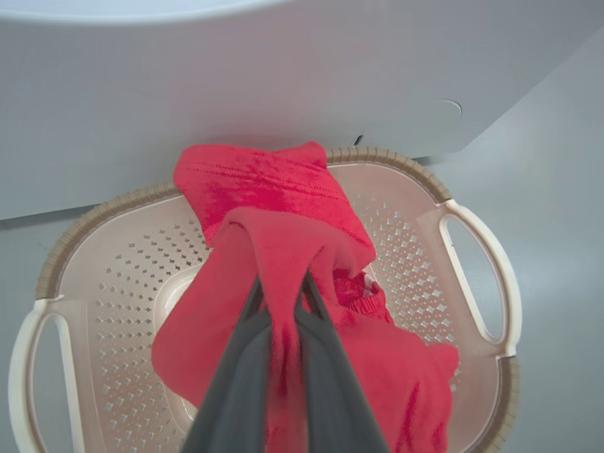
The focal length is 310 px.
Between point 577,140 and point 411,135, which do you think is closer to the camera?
point 411,135

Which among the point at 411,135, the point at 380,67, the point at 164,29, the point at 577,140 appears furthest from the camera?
the point at 577,140

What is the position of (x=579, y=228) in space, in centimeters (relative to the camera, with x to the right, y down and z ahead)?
(36.4, 0.3, 40.7)

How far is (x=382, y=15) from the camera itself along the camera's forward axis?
0.159 metres

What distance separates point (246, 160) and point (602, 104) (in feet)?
2.022

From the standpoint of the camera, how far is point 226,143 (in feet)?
0.834

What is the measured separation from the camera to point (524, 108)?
0.451 m

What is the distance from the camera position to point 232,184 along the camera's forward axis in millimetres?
182

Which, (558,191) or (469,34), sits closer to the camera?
(469,34)

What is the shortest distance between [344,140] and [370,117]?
39 mm

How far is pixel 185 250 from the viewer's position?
0.867 ft

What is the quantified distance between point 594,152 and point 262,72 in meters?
0.528

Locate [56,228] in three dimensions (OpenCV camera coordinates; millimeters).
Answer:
(-257, 3, 309)

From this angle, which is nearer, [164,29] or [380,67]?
[164,29]

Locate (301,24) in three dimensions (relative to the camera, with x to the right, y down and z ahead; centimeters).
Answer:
(0.0, -10.3, 15.4)

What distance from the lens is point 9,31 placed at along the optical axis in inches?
4.85

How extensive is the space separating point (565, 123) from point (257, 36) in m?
0.516

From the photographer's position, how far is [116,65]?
0.511ft

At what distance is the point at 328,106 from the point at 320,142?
56 mm

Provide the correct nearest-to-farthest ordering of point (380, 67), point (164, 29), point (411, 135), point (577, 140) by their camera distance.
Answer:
point (164, 29)
point (380, 67)
point (411, 135)
point (577, 140)

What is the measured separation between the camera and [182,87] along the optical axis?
0.596 feet

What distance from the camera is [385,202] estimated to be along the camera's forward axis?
233mm

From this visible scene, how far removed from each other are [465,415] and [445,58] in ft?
0.744
